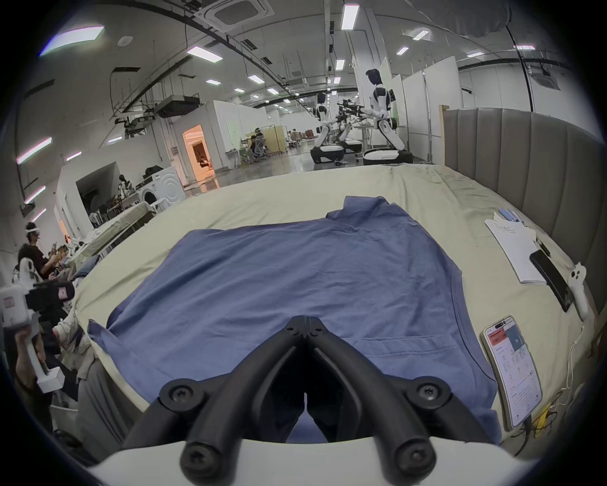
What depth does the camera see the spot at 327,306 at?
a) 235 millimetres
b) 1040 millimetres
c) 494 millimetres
a
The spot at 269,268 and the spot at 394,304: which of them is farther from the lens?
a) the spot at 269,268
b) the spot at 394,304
a
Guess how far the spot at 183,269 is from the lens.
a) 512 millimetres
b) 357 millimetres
b
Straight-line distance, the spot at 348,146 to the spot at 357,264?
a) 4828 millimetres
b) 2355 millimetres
a
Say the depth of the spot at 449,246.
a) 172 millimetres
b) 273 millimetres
b
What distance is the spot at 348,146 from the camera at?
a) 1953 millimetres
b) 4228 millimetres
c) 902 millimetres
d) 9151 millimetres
b
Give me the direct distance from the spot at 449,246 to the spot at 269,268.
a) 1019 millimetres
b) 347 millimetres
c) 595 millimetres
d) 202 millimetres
b
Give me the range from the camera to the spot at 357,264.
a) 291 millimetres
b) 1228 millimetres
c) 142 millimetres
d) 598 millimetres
a
